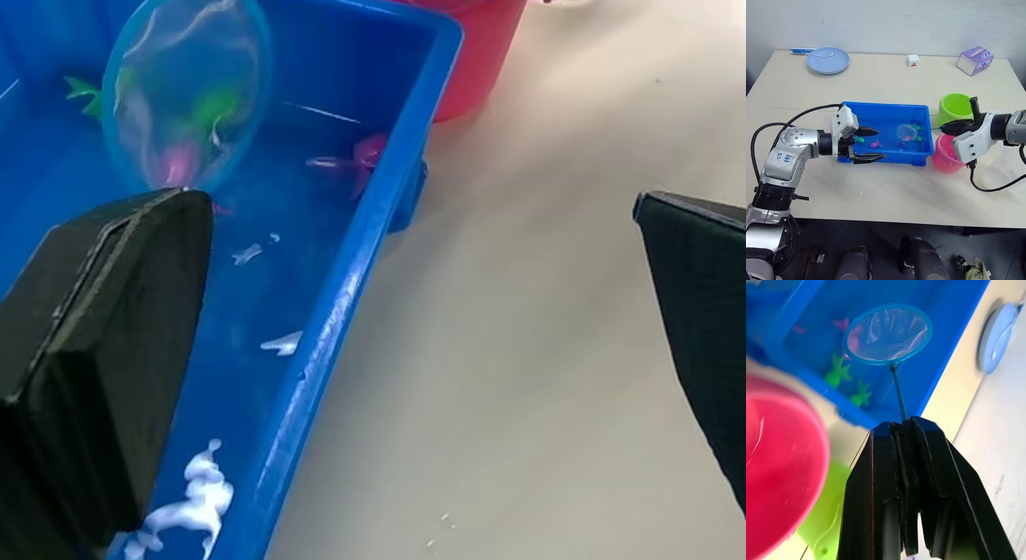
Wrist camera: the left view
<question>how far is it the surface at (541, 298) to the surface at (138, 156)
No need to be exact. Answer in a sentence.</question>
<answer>The surface at (138, 156) lies at a distance from the surface at (541, 298) of about 17 centimeters.</answer>
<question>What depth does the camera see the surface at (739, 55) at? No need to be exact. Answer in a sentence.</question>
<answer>In camera coordinates, the surface at (739, 55) has a depth of 39 centimeters.</answer>
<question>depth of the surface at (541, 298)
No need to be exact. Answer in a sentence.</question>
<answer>In this image, the depth of the surface at (541, 298) is roughly 27 centimeters.</answer>
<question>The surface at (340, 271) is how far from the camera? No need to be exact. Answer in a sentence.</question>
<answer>From the viewpoint of this photo, the surface at (340, 271) is 18 centimeters away.</answer>
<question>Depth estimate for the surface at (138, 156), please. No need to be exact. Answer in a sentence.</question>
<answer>From where the picture was taken, the surface at (138, 156) is about 19 centimeters away.</answer>
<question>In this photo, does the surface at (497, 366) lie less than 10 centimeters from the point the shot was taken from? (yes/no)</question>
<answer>no</answer>
